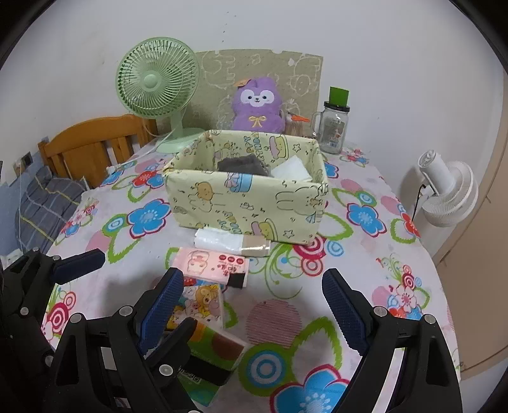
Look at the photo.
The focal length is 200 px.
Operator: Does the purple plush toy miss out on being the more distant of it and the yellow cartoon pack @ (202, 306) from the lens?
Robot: no
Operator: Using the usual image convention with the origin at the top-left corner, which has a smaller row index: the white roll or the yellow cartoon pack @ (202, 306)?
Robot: the white roll
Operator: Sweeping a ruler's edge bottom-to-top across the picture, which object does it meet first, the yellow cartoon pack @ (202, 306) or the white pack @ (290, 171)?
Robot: the yellow cartoon pack
